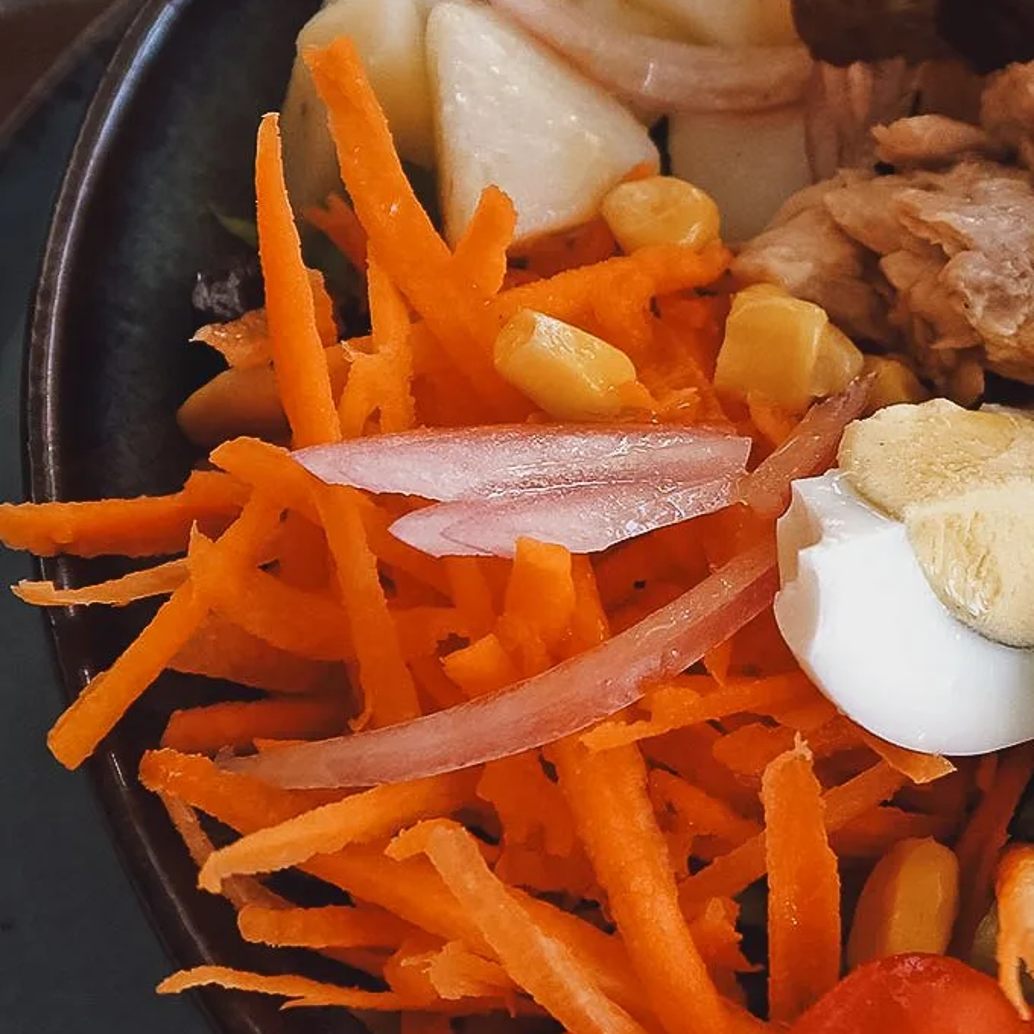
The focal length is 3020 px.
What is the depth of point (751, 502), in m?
0.274
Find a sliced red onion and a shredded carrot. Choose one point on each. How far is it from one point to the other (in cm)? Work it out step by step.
Sliced red onion: pixel (540, 697), depth ≈ 25.5 cm
Shredded carrot: pixel (653, 916), depth ≈ 24.9 cm
Difference across the image ≈ 2.0 cm
Depth difference = 25.5 - 24.9 = 0.6 cm
Total distance = √(difference across the image² + depth difference²) = √(2.0² + 0.6²) = 2.1 cm
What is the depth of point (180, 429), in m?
0.297
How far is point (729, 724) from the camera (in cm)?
26.7
